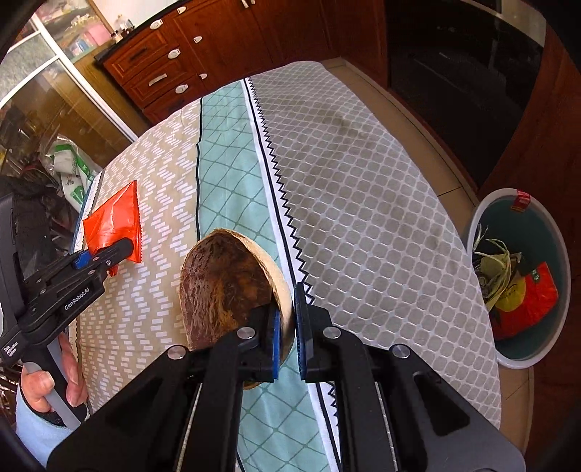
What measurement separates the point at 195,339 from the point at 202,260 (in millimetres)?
60

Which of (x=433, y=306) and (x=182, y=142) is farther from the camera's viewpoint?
(x=182, y=142)

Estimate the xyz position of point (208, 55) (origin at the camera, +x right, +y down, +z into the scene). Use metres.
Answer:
(-0.422, -0.968, 0.862)

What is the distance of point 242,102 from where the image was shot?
0.293 metres

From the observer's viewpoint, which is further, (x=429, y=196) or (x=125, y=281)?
(x=125, y=281)

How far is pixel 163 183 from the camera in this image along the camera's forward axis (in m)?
0.266

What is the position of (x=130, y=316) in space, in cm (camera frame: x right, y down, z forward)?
(-18.0, 9.4, 19.9)

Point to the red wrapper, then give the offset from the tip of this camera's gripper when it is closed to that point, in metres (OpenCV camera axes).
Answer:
(115, 220), offset (-0.169, -0.050, 0.041)

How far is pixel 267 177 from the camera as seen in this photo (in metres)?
0.218

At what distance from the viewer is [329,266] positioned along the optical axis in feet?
0.548

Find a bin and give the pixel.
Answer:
[556, 233]

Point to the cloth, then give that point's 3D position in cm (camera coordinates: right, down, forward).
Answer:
(364,203), at (6.5, -2.6, 17.9)

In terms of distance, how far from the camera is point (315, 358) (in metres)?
0.067

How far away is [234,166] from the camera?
23.7cm

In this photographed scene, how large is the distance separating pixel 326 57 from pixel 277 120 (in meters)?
1.236

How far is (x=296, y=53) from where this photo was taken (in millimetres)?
980

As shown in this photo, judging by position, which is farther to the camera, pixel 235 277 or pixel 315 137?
pixel 315 137

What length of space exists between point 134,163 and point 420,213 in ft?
1.440

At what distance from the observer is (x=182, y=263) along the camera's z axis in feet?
0.678

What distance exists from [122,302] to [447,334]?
330 millimetres
